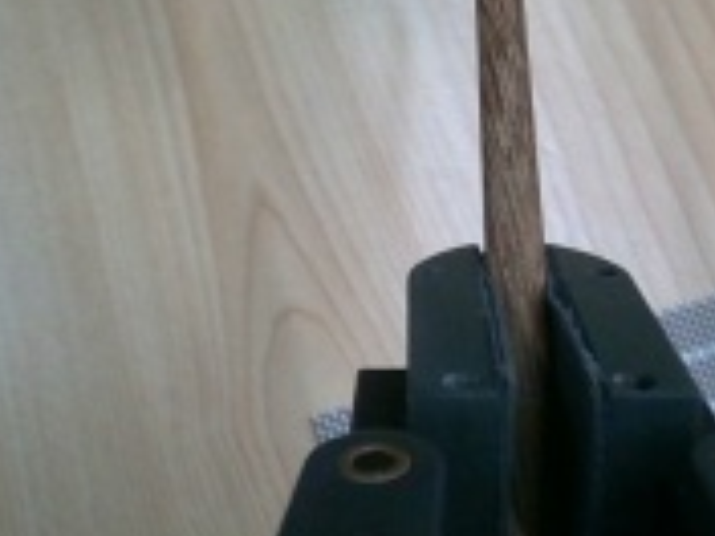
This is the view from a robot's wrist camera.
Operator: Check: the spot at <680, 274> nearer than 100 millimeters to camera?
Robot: No.
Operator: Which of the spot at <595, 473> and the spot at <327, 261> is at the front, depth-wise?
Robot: The spot at <595, 473> is closest.
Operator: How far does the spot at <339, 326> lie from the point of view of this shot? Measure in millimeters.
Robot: 209 millimeters or so.
